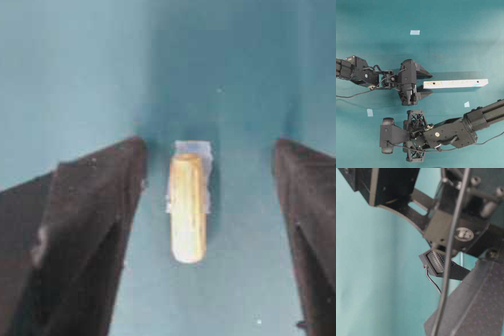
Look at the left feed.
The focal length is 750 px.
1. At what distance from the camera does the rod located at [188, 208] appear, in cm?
17.6 cm from the camera.
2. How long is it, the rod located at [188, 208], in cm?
2.6 cm or so.
